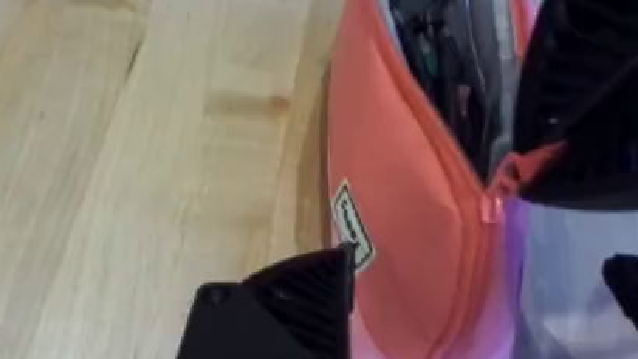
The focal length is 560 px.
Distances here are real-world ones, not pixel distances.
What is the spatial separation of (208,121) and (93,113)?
59mm

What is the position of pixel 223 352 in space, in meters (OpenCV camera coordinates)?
(-0.022, 0.039, 0.127)

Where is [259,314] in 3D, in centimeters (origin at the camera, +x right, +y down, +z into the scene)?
(-1.4, 3.3, 13.7)

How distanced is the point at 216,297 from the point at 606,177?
106 mm

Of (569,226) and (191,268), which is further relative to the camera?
(569,226)

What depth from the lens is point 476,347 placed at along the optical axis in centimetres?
20.6

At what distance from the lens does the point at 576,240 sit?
299 millimetres

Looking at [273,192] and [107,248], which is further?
[273,192]

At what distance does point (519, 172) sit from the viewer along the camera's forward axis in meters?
0.168

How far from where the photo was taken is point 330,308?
0.475 feet

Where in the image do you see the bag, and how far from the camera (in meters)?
[417, 203], 0.197 meters

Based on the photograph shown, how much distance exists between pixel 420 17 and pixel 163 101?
151 mm

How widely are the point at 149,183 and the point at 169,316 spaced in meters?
0.072

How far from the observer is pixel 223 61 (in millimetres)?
339

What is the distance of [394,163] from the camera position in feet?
0.703

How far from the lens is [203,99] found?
0.323 meters

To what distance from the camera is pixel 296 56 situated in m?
0.346

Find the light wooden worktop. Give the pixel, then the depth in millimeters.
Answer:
(68, 170), 293 millimeters

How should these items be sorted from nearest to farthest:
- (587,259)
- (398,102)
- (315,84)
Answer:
(398,102), (587,259), (315,84)
